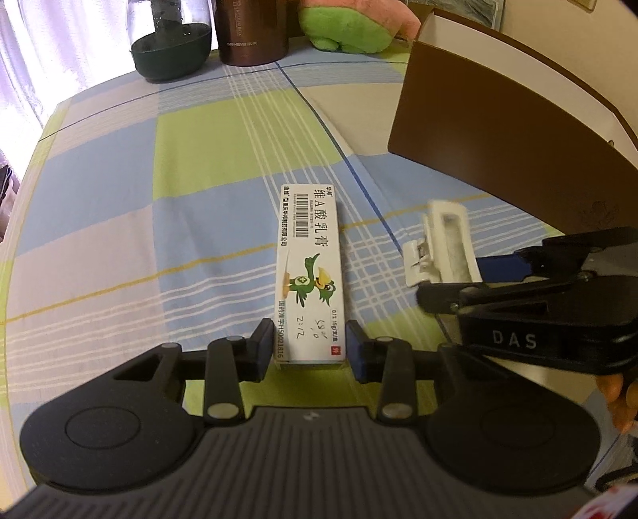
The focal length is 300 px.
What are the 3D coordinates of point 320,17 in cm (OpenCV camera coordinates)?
(1.3, -34.6, 33.4)

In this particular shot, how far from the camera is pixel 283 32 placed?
1.141 feet

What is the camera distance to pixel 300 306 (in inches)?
6.20

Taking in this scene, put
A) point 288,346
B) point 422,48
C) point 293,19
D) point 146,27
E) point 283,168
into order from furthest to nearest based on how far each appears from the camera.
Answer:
point 293,19 → point 146,27 → point 283,168 → point 422,48 → point 288,346

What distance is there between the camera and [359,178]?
24.9cm

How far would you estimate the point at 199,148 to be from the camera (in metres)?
0.261

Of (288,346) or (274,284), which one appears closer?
(288,346)

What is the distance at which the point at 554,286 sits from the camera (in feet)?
0.312

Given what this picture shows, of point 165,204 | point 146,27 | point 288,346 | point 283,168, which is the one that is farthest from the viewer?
point 146,27

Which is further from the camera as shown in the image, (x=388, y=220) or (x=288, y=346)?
(x=388, y=220)

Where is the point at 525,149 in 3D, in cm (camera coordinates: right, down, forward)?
(18.2, -9.0, 19.3)

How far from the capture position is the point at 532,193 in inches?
8.74

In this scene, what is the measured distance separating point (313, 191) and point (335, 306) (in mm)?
85

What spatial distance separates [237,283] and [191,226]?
0.062 metres

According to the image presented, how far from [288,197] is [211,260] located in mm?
69

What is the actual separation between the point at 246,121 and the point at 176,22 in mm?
220

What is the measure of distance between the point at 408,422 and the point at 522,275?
0.151 m

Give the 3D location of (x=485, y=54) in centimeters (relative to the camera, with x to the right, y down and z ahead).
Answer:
(25.3, -29.0, 30.3)

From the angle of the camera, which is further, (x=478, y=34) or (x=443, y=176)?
(x=478, y=34)

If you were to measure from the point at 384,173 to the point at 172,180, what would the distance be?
189mm

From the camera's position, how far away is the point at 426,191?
24.7 cm

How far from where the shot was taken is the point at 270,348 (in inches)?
5.39

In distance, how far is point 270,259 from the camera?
205mm
